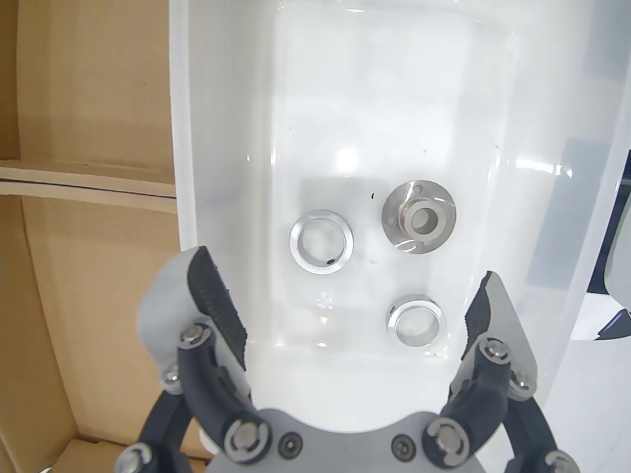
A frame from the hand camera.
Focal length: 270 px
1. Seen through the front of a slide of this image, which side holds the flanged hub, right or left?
Right
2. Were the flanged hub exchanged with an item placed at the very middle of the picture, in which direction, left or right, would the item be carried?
Right
